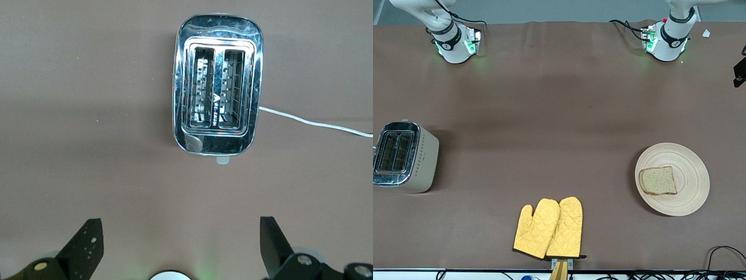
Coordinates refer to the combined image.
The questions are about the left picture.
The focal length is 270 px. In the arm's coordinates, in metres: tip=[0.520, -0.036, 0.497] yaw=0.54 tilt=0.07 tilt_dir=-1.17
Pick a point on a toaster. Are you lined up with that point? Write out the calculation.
Toaster: at (216, 92)
Going straight down, the gripper lands at: (192, 124)
Error right in the image ≈ 0.043 m
Error up in the image ≈ 0.056 m
Image right, in the arm's axes = (cos(yaw), sin(yaw)) = (cos(0.54), sin(0.54)) = (0.858, 0.514)
Image up, in the arm's axes = (-sin(yaw), cos(yaw)) = (-0.514, 0.858)
Move = error right · image right + error up · image up = 0.043 · (0.858, 0.514) + 0.056 · (-0.514, 0.858) = (0.008, 0.070) m
New position = tip + move = (0.520, -0.036) + (0.008, 0.070) = (0.528, 0.034) m
Distance to move = √(0.008² + 0.070²) = 0.070 m
Lined up (within 0.02 m)? 0.070 ≥ 0.02, so no
